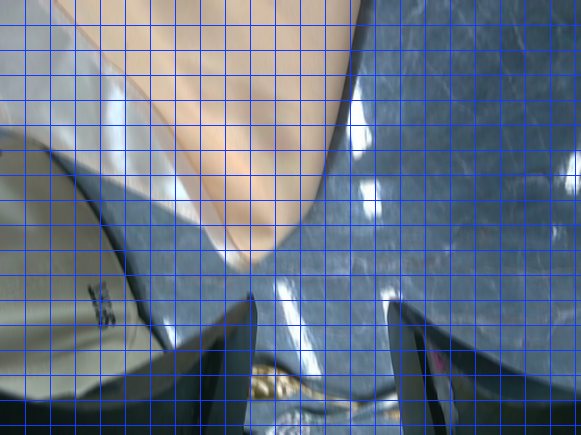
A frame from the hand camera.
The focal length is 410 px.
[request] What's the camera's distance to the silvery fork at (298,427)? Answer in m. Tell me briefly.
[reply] Its depth is about 0.304 metres.
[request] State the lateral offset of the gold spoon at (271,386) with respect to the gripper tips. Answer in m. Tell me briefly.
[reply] 0.034 metres left, more or less.
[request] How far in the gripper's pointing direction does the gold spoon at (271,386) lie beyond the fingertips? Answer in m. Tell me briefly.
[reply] Around 0.027 metres to go.
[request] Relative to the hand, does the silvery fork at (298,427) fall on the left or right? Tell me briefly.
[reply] Left!
